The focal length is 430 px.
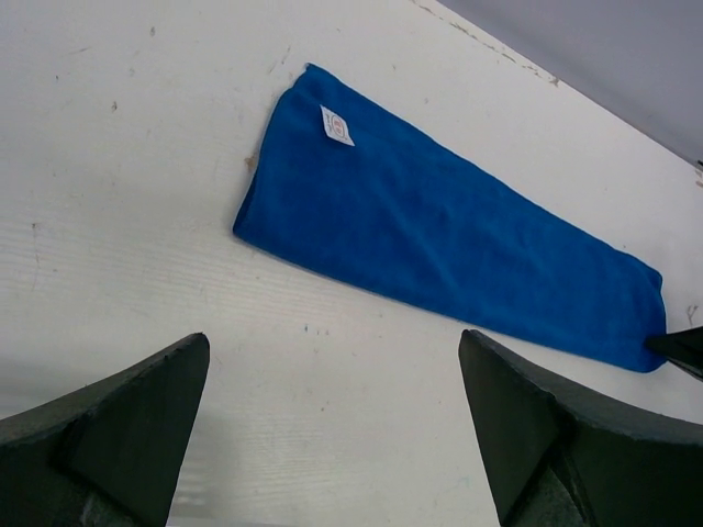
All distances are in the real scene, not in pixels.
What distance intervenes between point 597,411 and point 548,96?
538 millimetres

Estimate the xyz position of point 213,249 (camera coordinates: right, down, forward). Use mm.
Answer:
(-101, -12, 298)

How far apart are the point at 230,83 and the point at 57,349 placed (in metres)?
0.212

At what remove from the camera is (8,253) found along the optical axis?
239mm

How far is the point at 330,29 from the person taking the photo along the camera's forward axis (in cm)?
36.6

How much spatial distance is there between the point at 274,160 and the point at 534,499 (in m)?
0.286

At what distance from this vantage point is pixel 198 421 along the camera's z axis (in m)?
0.282

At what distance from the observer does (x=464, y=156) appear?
435 mm

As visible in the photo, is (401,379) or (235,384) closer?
(235,384)

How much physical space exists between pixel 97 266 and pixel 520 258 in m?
0.388

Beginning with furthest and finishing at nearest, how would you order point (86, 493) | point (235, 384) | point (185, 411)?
point (235, 384) → point (185, 411) → point (86, 493)

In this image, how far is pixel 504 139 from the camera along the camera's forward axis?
471mm

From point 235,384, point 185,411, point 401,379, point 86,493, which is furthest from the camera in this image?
point 401,379

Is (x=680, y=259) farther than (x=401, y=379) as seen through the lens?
Yes

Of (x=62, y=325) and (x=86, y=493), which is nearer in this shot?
(x=86, y=493)

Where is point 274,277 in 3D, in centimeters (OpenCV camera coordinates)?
(-6.3, 0.8, 31.9)

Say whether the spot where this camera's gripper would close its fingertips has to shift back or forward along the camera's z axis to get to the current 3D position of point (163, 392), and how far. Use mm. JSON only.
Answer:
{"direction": "back", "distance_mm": 37}

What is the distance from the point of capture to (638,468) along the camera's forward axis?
0.190 ft

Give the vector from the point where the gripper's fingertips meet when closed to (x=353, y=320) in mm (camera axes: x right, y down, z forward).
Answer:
(4, 19, 202)

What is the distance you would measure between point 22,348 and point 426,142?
348mm

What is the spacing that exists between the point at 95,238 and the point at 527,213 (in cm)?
41.3

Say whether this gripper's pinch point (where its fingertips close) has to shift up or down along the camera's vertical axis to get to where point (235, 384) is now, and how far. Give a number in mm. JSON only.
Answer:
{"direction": "down", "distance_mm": 57}

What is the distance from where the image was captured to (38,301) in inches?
9.62

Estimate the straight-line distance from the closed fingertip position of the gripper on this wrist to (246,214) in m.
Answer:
0.185

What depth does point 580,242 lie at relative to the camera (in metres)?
0.522

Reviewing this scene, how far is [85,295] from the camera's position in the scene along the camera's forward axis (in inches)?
10.08

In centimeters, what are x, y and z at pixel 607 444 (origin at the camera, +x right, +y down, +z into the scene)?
(3.8, 2.7, 6.5)
